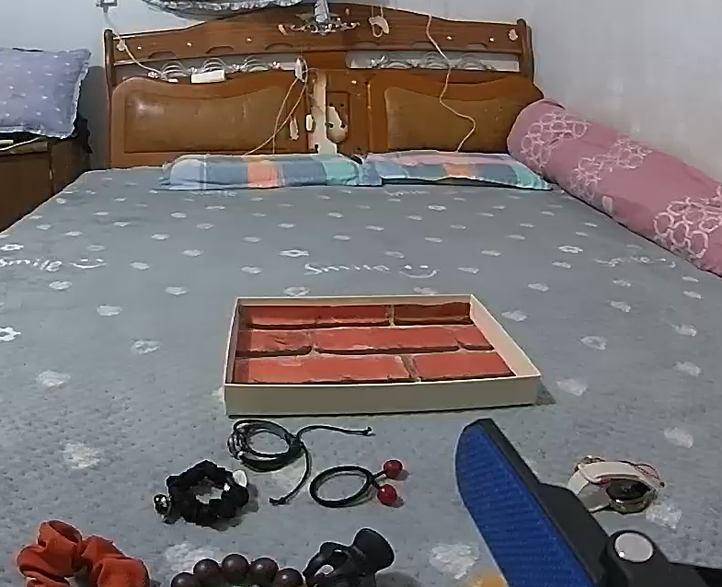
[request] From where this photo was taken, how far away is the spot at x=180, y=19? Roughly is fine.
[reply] 2.0m
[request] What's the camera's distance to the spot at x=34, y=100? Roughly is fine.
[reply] 1.7m
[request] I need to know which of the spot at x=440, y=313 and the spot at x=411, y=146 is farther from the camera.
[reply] The spot at x=411, y=146
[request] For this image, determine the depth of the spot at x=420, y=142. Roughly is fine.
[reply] 2.2m
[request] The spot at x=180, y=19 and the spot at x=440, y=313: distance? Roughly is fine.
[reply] 1.9m
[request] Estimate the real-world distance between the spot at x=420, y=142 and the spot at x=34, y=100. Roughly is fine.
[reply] 1.5m
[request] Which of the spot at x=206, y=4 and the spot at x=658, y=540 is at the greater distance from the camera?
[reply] The spot at x=206, y=4
